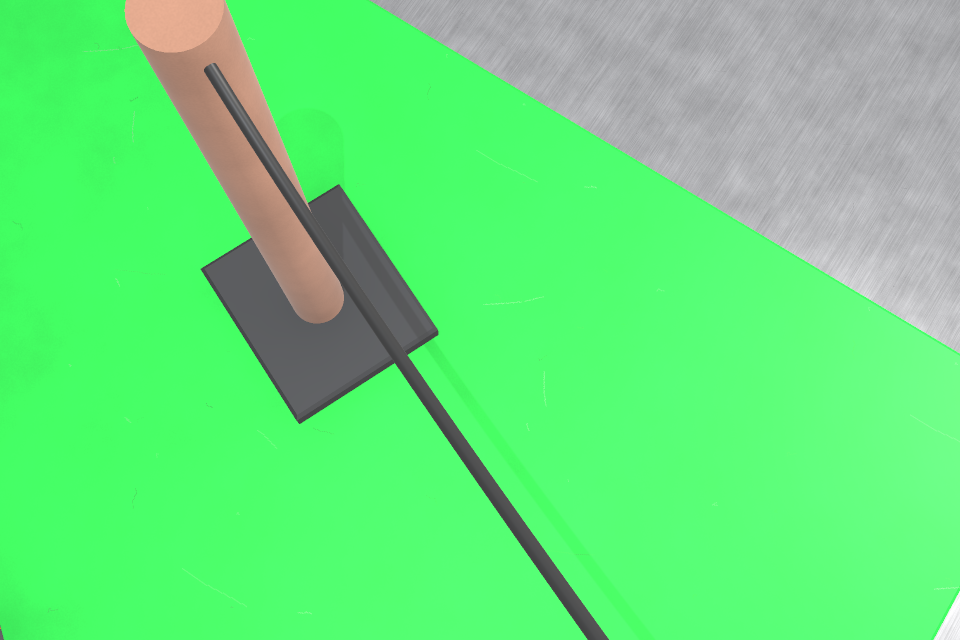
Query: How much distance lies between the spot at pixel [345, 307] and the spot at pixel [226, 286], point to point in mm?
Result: Around 66 mm, point to point.
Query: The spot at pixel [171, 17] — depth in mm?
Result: Looks like 332 mm.
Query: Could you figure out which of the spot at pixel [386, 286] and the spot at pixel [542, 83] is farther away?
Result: I'd go with the spot at pixel [542, 83].
